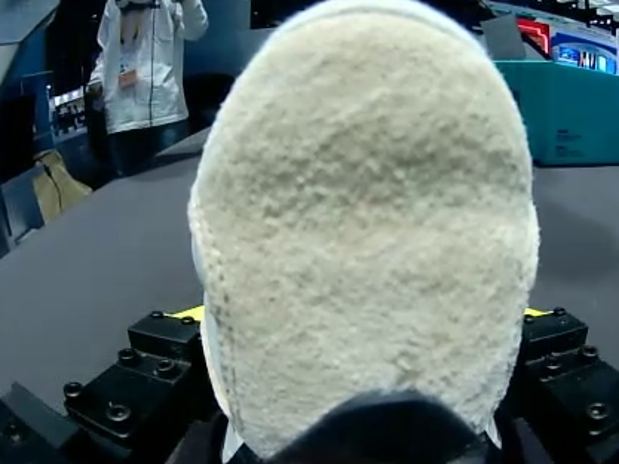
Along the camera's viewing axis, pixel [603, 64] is 134.7 inches out.
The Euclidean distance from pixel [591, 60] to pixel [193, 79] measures 265.0 inches.
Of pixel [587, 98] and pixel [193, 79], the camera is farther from pixel [193, 79].
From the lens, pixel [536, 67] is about 11.3 inches away.
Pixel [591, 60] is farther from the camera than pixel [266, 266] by 135.1 inches.
